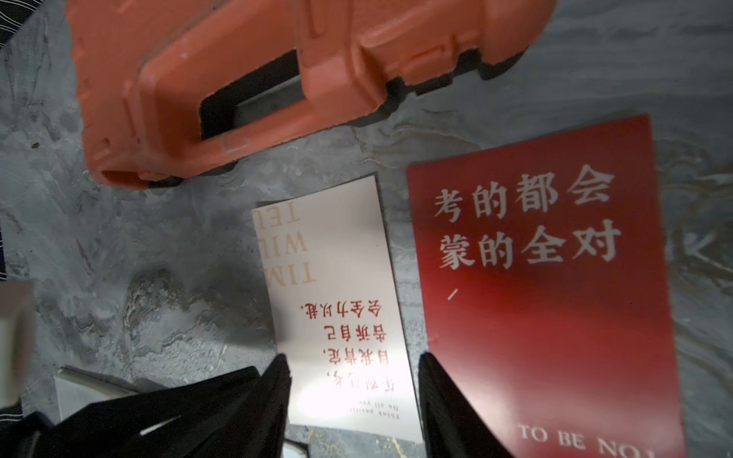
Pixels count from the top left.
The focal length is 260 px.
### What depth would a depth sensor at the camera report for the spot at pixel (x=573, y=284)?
4.4 in

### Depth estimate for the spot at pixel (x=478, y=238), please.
5.0 in

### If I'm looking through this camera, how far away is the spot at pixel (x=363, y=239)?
6.0 in

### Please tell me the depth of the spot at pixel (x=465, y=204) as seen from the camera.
5.0 in

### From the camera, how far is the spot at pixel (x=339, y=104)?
4.2 in

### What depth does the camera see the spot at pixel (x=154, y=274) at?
9.7 in

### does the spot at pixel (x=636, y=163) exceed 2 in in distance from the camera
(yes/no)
yes

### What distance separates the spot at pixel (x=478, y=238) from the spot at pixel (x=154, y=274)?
11.2 in

